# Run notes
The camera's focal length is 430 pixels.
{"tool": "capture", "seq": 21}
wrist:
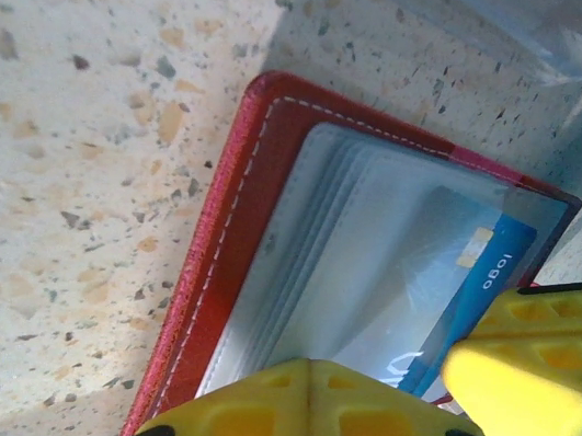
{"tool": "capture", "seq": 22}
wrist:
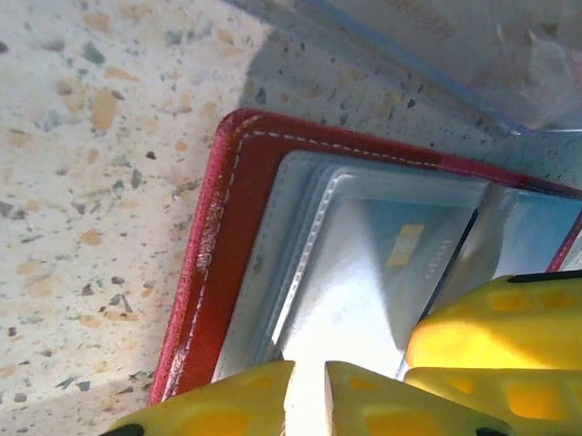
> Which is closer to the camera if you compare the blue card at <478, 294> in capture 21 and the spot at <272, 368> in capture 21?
The spot at <272, 368> in capture 21.
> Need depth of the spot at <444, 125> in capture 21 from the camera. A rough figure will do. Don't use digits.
Ten centimetres.
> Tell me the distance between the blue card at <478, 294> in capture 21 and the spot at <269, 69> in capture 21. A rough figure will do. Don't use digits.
Nine centimetres.
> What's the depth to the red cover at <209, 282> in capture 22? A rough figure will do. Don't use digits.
Seven centimetres.
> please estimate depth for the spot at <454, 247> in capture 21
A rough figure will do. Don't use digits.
Ten centimetres.
